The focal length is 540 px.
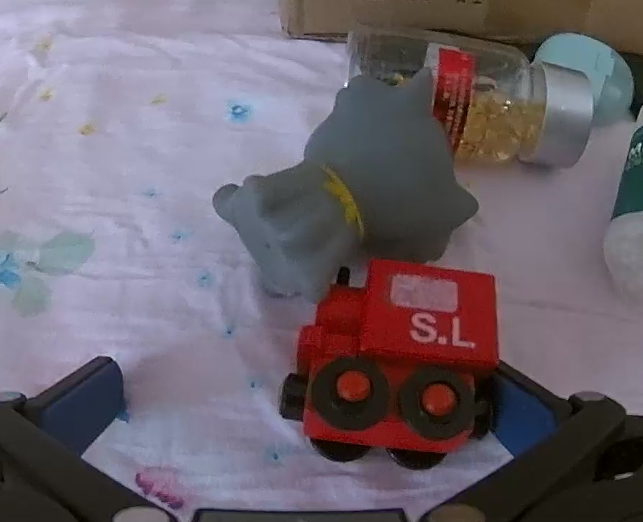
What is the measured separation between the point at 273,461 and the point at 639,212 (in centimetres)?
13.3

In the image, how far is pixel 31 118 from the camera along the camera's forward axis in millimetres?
203

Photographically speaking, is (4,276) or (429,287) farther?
(4,276)

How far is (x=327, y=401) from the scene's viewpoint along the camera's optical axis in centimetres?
11.8

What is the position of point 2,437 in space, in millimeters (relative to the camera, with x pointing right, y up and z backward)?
(-52, -30, -74)

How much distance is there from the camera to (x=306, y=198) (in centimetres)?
13.4

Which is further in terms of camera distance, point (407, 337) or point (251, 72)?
point (251, 72)

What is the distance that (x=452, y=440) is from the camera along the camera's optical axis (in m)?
0.117

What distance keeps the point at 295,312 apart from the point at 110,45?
0.167 metres

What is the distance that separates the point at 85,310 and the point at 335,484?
93 millimetres

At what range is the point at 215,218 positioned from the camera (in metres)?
0.181

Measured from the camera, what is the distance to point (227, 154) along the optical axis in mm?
198

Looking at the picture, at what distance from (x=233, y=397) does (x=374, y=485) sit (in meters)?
0.046

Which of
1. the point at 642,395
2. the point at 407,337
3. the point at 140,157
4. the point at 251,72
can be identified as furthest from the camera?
the point at 251,72

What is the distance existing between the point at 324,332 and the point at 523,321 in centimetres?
7.0

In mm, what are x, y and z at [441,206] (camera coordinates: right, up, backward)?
(34, 15, -148)

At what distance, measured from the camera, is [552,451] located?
3.00 inches

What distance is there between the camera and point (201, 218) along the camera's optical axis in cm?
18.1

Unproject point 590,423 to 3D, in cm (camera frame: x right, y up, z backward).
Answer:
(4.8, -2.9, -8.3)

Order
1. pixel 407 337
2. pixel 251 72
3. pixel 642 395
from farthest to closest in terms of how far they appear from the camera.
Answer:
pixel 251 72
pixel 642 395
pixel 407 337

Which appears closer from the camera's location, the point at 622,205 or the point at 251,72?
the point at 622,205

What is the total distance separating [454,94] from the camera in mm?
168

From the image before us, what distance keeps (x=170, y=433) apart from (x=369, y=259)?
75 millimetres
